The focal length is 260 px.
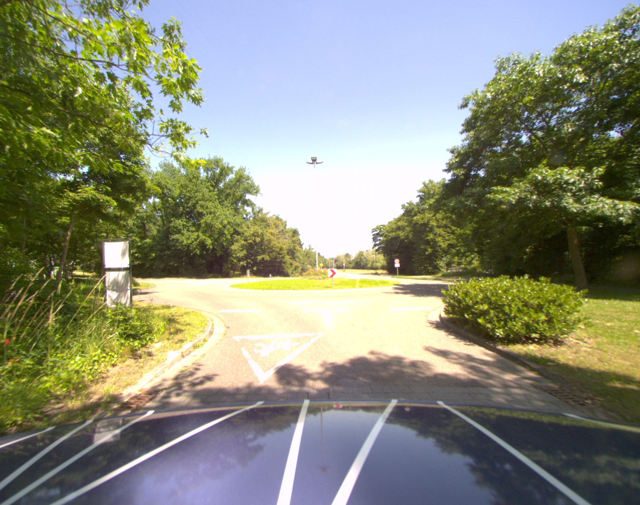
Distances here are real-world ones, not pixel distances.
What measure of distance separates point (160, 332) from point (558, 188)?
12968mm

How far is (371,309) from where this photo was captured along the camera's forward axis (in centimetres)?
939

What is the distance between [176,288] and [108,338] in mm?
17069

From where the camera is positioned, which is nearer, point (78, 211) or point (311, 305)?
point (311, 305)

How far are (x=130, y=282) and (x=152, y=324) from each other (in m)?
4.71

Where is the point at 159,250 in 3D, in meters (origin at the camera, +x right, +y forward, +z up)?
(-23.68, 36.92, 0.25)

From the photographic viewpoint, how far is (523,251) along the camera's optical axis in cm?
1900

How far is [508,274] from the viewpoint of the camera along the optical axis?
73.5 ft

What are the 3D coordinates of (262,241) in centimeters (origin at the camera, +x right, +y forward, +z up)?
(-841, 3675, 143)

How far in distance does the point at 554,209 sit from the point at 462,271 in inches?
954

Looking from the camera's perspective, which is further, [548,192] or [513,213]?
[513,213]

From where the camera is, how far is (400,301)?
11.3 m

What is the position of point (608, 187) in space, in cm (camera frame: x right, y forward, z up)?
(1404, 1372, 310)

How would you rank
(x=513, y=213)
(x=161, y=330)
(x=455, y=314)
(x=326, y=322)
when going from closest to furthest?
(x=161, y=330), (x=455, y=314), (x=326, y=322), (x=513, y=213)

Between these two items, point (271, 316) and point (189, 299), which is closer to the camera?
point (271, 316)

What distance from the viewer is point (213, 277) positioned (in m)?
38.8

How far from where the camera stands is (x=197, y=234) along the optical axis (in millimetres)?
34052

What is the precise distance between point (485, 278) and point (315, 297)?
69.0 ft

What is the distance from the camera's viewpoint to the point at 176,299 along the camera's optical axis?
1301 centimetres

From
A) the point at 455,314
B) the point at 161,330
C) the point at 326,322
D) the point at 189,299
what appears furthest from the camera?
the point at 189,299

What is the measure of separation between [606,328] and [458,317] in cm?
347

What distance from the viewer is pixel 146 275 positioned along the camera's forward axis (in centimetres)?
3890

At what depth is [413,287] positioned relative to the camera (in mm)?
18119
